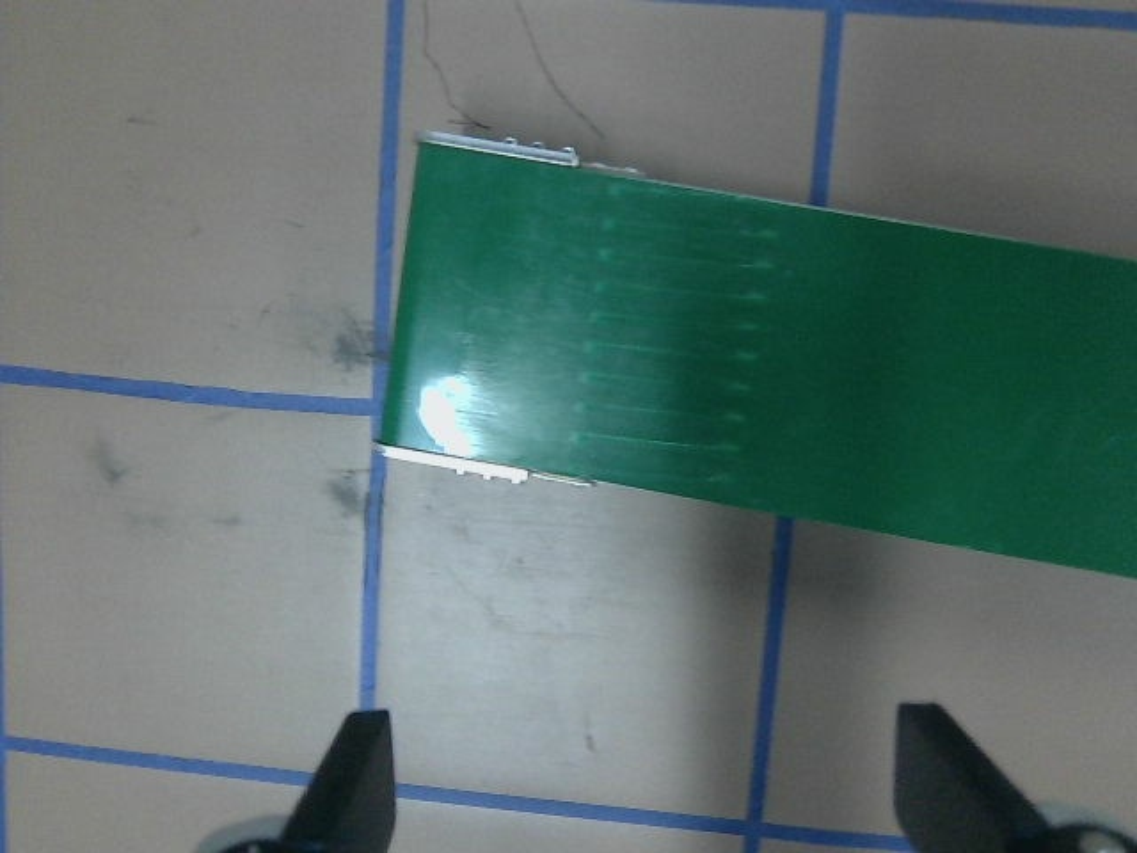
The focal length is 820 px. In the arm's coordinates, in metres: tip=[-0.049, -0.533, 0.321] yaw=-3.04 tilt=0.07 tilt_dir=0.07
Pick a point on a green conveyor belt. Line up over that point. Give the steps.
Green conveyor belt: at (807, 363)
Where the gripper would land: (634, 493)
Error right in the picture ≈ 0.084 m
Error up in the picture ≈ 0.064 m
Picture right, in the arm's axes = (cos(yaw), sin(yaw)) = (cos(-3.04), sin(-3.04)) = (-0.995, -0.101)
Picture up, in the arm's axes = (-sin(yaw), cos(yaw)) = (0.101, -0.995)
Move = error right × picture right + error up × picture up = 0.084 × (-0.995, -0.101) + 0.064 × (0.101, -0.995) = (-0.077, -0.072) m
New position = tip + move = (-0.049, -0.533) + (-0.077, -0.072) = (-0.126, -0.605) m
Distance to move = √((-0.077)² + (-0.072)²) = 0.105 m
Lined up before moving (within 0.02 m)? 0.105 ≥ 0.02, so no
